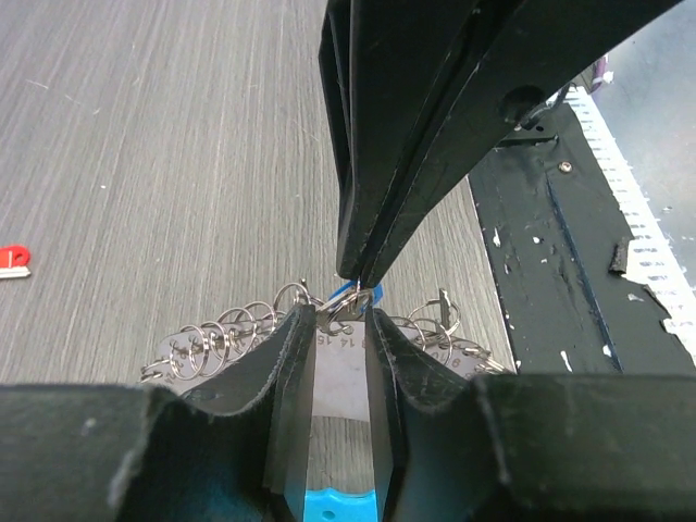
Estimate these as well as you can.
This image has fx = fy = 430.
Q: Imagine looking back at the camera from the far side of the scene. Would the light red key located at (15,256) be on your left or right compared to the blue strip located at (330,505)?
A: right
Q: Splitting the photo down the middle, which half would be safe to throw away if the light red key located at (15,256) is needed, left or right?
A: right
